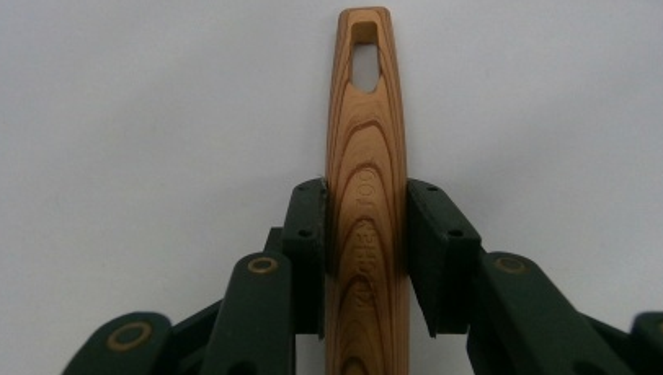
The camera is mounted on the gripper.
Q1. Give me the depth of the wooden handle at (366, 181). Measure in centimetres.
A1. about 8.8 cm

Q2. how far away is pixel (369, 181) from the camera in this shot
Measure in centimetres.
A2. about 8.8 cm

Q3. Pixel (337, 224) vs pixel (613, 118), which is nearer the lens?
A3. pixel (337, 224)

